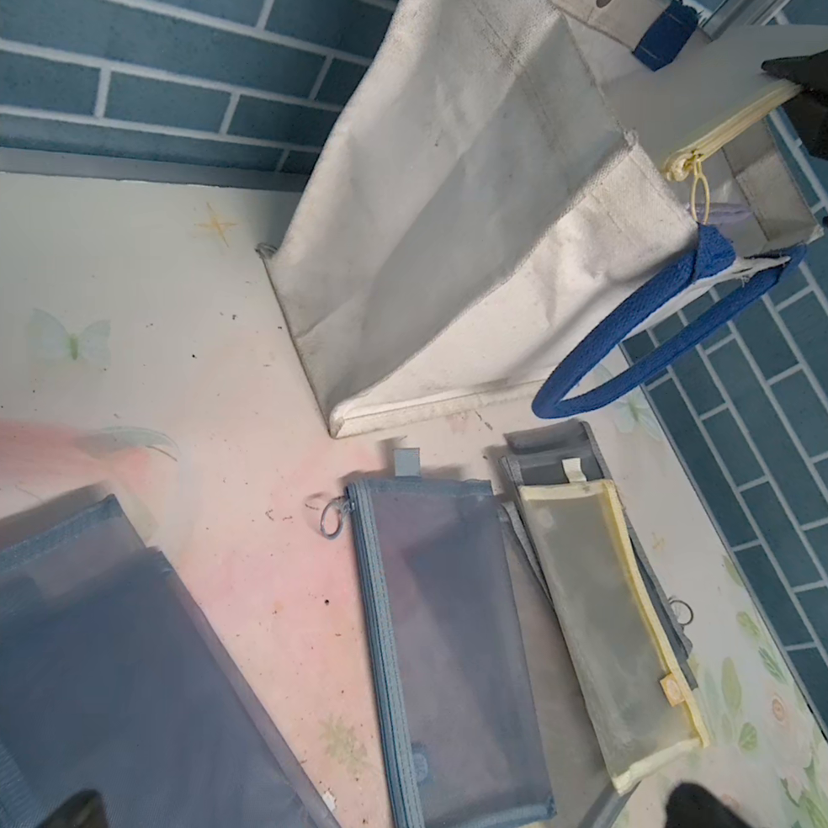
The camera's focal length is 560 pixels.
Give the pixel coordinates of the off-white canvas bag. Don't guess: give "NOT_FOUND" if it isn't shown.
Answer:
(x=469, y=220)
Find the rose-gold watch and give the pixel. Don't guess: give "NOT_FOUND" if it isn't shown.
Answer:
NOT_FOUND
